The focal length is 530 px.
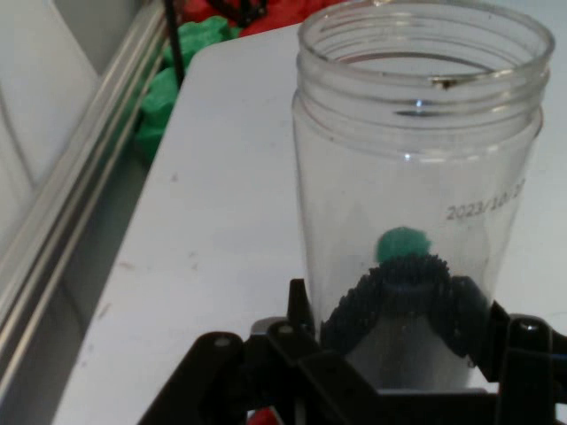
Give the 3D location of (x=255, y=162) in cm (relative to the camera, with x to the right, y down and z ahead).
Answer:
(-3.3, -5.8, 61.9)

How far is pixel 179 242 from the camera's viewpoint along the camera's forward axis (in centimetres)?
56.7

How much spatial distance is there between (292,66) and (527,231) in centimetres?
40.5

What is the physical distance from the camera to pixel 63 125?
32.35 inches

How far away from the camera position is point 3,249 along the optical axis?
663mm

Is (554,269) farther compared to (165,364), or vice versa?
(165,364)

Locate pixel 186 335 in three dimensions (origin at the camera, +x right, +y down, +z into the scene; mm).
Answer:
(-87, 110, 481)

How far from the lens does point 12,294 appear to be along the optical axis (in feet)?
1.960

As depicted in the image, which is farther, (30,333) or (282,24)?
(282,24)

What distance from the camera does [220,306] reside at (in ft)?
1.614

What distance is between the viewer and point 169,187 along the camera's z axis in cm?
63.6

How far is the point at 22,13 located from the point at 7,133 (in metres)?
0.186

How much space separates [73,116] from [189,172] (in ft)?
1.029

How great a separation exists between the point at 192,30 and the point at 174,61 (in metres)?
0.211

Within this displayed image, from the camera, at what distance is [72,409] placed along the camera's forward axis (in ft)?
1.530

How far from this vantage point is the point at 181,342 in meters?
0.479

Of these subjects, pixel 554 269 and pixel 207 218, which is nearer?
pixel 554 269
